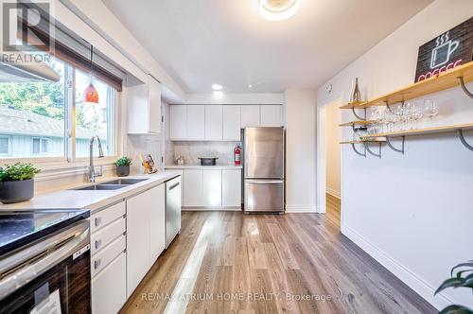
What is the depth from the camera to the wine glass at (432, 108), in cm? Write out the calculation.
Edges: (431, 100), (431, 118)
Real size across the view ≈ 13.4 cm
Apparent size = 118 - 100 = 18 px
Focal length ≈ 200 px
Depth = focal length × real size / apparent size = 200 × 13.4 / 18 = 148.9 cm
